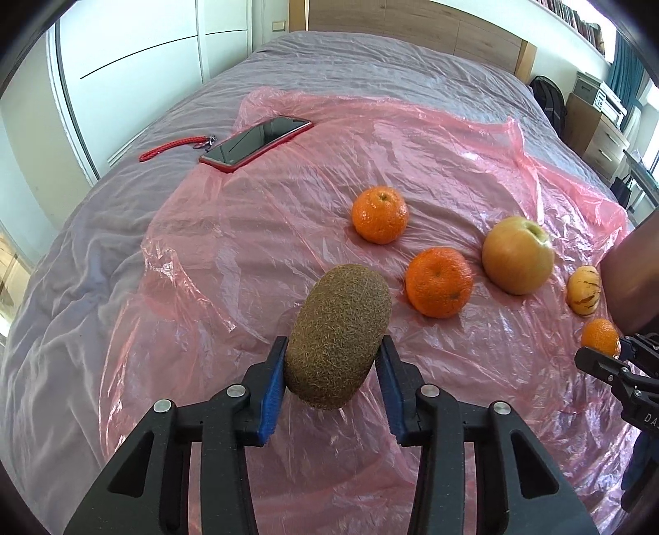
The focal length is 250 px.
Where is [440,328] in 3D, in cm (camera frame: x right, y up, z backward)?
(7.4, -3.4, -15.8)

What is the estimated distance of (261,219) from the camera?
187mm

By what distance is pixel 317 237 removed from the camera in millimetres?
184

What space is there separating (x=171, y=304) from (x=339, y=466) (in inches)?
5.61

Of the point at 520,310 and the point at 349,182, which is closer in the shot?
the point at 520,310

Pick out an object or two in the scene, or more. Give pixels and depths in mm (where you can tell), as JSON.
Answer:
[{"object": "kiwi", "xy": [339, 336], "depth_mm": 100}, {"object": "phone", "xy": [255, 143], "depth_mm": 283}, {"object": "yellow-green apple", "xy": [518, 255], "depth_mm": 153}, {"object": "red lanyard", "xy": [159, 150], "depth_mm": 272}, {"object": "striped yellow fruit", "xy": [584, 290]}, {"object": "grey bedcover", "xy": [82, 255]}]

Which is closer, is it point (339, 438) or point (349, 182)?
point (339, 438)

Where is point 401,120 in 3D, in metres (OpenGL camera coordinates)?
(0.093, 0.208, -0.277)

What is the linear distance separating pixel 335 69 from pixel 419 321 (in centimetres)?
72.9

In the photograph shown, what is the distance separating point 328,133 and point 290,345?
0.27 meters

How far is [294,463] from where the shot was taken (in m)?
0.10

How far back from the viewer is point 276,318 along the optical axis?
0.483 feet

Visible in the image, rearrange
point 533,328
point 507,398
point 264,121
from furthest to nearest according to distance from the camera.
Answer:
1. point 264,121
2. point 533,328
3. point 507,398

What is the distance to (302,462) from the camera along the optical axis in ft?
0.35

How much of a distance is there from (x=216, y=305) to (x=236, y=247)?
4.6 cm

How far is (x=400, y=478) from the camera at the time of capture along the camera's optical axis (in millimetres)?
98

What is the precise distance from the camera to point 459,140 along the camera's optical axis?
0.895ft

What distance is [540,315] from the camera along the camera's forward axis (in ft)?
0.52
